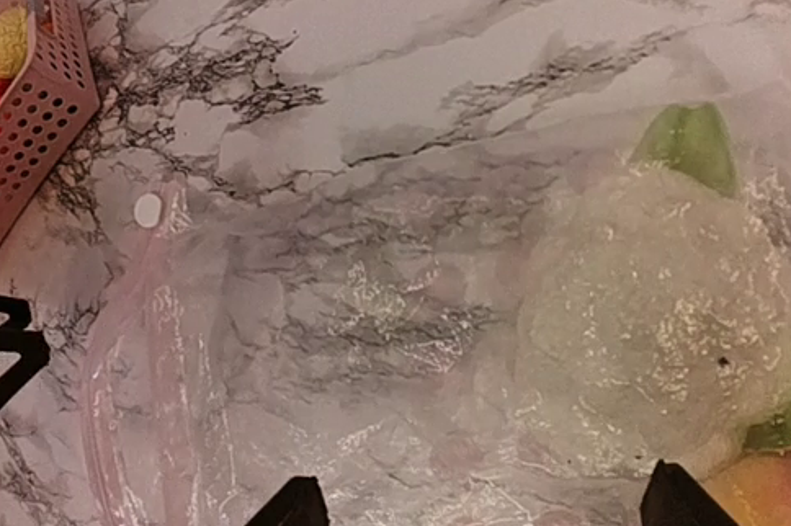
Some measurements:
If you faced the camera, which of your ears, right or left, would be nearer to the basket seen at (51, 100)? Right.
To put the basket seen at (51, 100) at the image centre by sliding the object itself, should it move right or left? Right.
